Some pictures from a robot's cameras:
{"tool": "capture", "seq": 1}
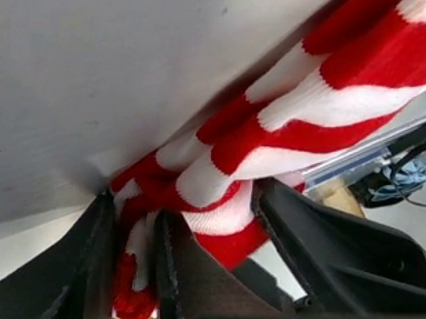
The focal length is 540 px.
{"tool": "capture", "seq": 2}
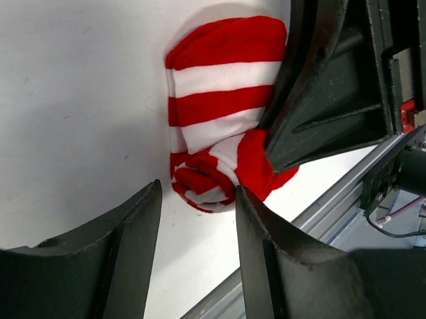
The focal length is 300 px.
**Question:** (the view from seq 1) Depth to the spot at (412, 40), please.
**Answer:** I'd say 3.7 inches.

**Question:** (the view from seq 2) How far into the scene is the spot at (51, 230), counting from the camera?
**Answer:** Approximately 5.3 inches.

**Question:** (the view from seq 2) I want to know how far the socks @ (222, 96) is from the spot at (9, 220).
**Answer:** Just about 4.6 inches.

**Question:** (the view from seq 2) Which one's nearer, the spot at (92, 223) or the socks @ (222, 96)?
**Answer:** The spot at (92, 223) is closest.

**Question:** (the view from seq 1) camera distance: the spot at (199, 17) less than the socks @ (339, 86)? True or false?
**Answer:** true

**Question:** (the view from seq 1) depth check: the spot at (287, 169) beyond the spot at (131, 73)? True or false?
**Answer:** true

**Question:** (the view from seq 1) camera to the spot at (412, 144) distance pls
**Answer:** Estimated at 18.1 inches.

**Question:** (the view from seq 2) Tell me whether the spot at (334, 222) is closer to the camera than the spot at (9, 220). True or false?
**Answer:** false

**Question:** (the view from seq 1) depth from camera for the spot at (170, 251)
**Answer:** The depth is 4.0 inches.

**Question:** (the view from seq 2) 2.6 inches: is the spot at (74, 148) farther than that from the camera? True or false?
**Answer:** true

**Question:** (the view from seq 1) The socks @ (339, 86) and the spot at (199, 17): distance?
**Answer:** Roughly 1.5 inches in a straight line.

